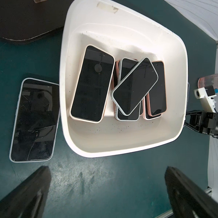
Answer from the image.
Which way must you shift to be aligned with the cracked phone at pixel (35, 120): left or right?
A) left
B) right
A
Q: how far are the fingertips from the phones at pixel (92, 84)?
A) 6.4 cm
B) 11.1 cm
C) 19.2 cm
C
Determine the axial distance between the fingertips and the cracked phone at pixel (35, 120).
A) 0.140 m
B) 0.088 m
A
